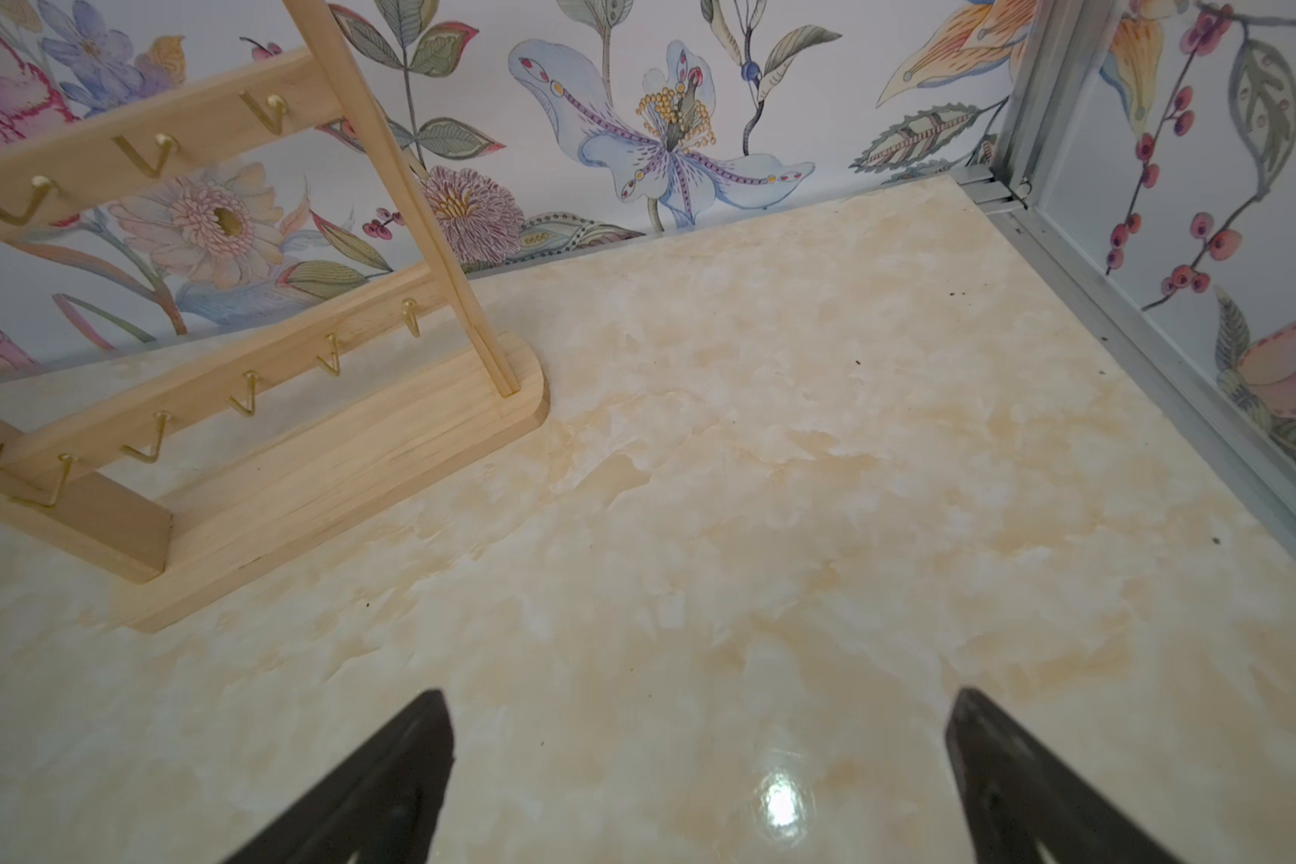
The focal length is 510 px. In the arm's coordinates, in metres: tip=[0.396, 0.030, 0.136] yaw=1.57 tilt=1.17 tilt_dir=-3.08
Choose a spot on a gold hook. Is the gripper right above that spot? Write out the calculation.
Gold hook: at (161, 414)
Where the gripper would land: (745, 813)
Offset right in the picture ≈ -0.257 m
Offset up in the picture ≈ 0.133 m
Picture right, in the arm's axes = (cos(yaw), sin(yaw)) = (cos(1.57), sin(1.57)) = (0.001, 1.000)
Picture up, in the arm's axes = (-sin(yaw), cos(yaw)) = (-1.000, 0.001)
Move = offset right × picture right + offset up × picture up = -0.257 × (0.001, 1.000) + 0.133 × (-1.000, 0.001) = (-0.133, -0.257) m
New position = tip + move = (0.396, 0.030) + (-0.133, -0.257) = (0.263, -0.227) m
Distance to move = √((-0.133)² + (-0.257)²) = 0.289 m
Lined up (within 0.02 m)? 0.289 ≥ 0.02, so no
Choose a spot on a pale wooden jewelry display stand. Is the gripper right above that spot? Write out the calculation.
Pale wooden jewelry display stand: at (192, 544)
Where the gripper would land: (745, 813)
Offset right in the picture ≈ -0.301 m
Offset up in the picture ≈ 0.114 m
Picture right, in the arm's axes = (cos(yaw), sin(yaw)) = (cos(1.57), sin(1.57)) = (0.001, 1.000)
Picture up, in the arm's axes = (-sin(yaw), cos(yaw)) = (-1.000, 0.001)
Move = offset right × picture right + offset up × picture up = -0.301 × (0.001, 1.000) + 0.114 × (-1.000, 0.001) = (-0.114, -0.301) m
New position = tip + move = (0.396, 0.030) + (-0.114, -0.301) = (0.282, -0.271) m
Distance to move = √((-0.114)² + (-0.301)²) = 0.322 m
Lined up (within 0.02 m)? 0.322 ≥ 0.02, so no
